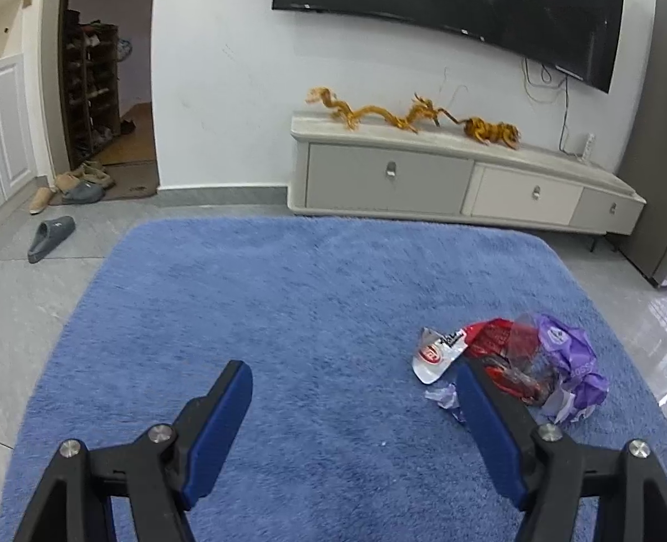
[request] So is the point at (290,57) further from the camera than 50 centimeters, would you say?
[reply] yes
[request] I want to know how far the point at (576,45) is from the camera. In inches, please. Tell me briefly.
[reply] In camera coordinates, the point at (576,45) has a depth of 37.8 inches.
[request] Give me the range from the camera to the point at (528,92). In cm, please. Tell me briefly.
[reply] The camera is separated from the point at (528,92) by 118.5 centimeters.
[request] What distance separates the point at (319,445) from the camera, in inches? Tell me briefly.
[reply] The point at (319,445) lies at roughly 7.9 inches from the camera.
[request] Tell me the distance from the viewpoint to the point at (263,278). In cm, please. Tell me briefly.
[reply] In this image, the depth of the point at (263,278) is roughly 32.9 centimeters.
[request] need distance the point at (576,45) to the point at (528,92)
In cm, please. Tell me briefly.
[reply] The point at (576,45) and the point at (528,92) sit about 36.2 centimeters from each other.
